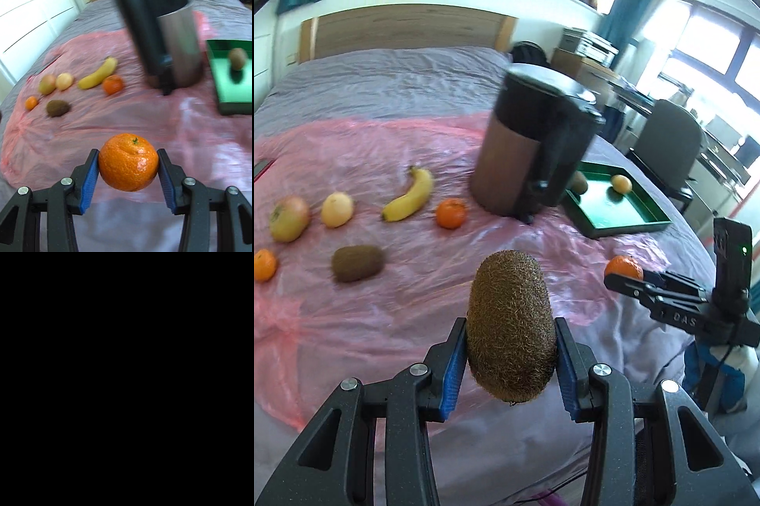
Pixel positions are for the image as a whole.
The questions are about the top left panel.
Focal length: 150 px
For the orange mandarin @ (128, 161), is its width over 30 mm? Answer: yes
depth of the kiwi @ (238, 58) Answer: 227 mm
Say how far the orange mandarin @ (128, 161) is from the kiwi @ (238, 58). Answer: 291 mm
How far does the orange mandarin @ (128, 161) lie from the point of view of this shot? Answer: 93 mm
